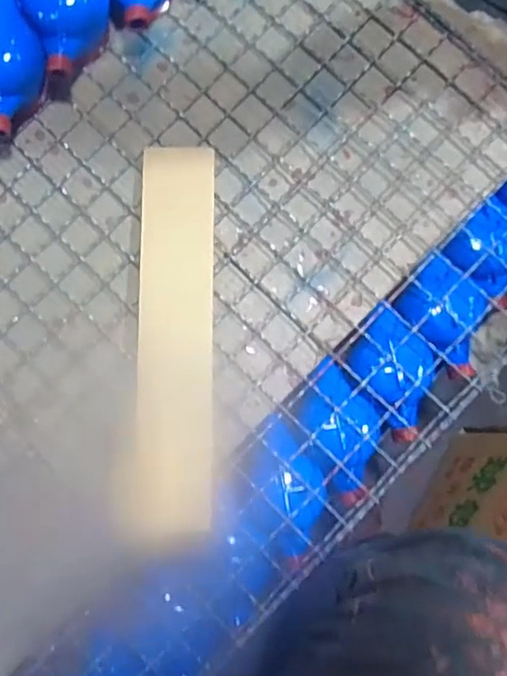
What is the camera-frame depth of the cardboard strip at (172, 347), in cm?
58.4
